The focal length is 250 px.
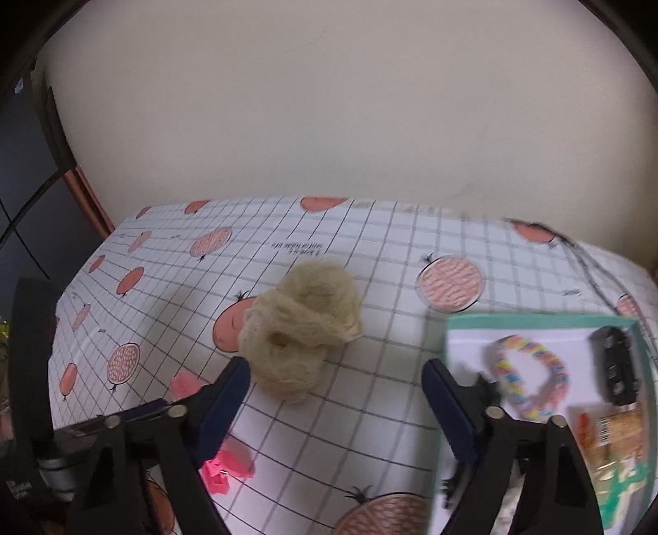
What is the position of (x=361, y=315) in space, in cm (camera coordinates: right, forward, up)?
(2.3, 21.2, -2.1)

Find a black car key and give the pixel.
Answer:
[616,366]

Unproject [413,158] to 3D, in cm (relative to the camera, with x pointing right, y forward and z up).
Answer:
(11.1, 30.4, 18.2)

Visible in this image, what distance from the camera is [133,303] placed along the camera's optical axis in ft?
0.948

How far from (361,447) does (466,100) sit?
1.212 ft

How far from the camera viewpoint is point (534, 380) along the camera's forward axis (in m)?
0.136

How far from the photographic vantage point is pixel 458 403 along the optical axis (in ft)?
0.242

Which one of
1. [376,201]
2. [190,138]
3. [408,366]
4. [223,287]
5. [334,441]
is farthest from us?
[190,138]

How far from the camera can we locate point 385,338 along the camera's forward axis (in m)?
0.193

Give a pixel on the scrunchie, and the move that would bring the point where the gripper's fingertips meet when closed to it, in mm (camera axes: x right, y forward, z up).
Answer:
[302, 333], offset (-22, 40, 7)

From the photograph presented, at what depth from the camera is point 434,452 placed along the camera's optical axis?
5.11 inches

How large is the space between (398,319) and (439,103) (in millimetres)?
268

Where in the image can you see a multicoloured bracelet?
(529, 376)

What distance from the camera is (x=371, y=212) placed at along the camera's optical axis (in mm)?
306

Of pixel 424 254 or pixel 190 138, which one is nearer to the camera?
pixel 424 254

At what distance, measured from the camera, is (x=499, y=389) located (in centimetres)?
12.3

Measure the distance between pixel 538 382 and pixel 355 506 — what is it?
157mm

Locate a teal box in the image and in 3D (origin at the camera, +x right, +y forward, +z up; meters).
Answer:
(535, 318), at (0.152, 0.145, -0.021)

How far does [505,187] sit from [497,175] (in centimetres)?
2.2

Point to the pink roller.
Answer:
(229,464)

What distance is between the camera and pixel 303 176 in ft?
1.276

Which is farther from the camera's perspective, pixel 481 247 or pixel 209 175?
pixel 209 175
